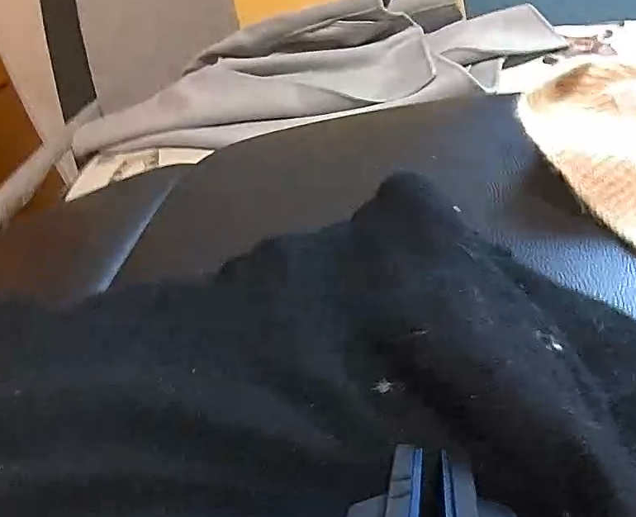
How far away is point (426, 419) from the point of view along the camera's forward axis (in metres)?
0.12

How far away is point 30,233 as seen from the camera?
45.0 centimetres

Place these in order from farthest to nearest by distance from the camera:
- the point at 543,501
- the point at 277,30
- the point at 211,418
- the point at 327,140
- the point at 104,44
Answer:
1. the point at 104,44
2. the point at 277,30
3. the point at 327,140
4. the point at 211,418
5. the point at 543,501

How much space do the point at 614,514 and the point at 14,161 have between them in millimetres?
1592

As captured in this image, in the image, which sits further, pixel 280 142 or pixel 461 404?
pixel 280 142

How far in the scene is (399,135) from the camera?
30.9cm

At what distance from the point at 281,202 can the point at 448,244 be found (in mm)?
146

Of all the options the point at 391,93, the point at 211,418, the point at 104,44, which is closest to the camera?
the point at 211,418

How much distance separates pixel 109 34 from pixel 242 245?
89.1cm

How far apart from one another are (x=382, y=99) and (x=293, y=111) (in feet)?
0.38

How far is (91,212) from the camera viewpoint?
0.41 m

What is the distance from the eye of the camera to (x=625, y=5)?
631 mm

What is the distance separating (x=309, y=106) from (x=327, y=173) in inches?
13.56

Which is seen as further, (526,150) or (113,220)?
(113,220)

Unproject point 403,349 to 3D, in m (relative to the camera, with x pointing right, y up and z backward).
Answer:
(0.023, -0.024, -0.134)

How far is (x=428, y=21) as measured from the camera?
698 millimetres

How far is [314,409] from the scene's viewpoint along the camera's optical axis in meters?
0.14

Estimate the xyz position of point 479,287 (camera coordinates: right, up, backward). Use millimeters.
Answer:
(46, -8, -141)

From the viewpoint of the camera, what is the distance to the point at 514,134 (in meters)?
0.27

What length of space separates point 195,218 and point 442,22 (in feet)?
1.85

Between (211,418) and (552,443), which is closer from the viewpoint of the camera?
(552,443)

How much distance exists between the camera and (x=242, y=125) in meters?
0.66

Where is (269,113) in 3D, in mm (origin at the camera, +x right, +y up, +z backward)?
(-68, 187, -644)
